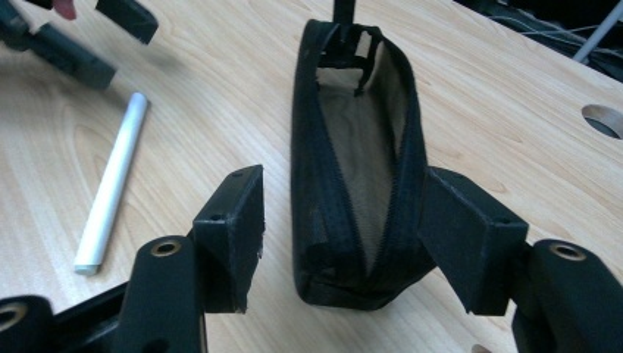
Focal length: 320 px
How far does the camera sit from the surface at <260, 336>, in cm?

Around 16.8 cm.

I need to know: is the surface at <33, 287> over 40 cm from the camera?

No.

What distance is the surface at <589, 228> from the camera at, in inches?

About 9.0 in.

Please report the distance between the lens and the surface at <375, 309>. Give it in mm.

The surface at <375, 309> sits about 175 mm away.

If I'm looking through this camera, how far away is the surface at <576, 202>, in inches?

Roughly 9.6 in.

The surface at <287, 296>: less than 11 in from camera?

Yes.

